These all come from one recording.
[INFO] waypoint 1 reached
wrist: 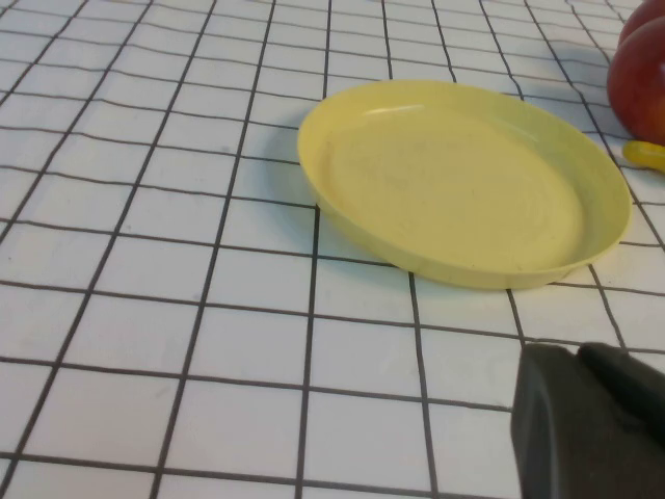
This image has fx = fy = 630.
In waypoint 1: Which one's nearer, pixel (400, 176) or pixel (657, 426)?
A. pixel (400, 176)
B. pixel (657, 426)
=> B. pixel (657, 426)
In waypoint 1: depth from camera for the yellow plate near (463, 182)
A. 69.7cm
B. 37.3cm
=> B. 37.3cm
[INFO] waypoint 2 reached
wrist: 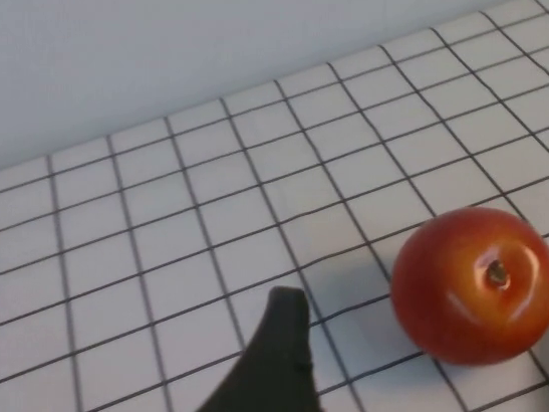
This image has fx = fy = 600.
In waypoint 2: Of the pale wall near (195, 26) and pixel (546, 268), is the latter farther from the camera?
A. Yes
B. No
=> B. No
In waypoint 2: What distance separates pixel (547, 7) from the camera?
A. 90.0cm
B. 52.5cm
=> B. 52.5cm
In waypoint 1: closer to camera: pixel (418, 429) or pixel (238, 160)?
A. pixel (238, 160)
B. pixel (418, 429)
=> B. pixel (418, 429)
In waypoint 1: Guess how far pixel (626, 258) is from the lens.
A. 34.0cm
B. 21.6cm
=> A. 34.0cm
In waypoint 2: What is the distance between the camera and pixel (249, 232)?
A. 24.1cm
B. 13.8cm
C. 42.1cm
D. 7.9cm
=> C. 42.1cm
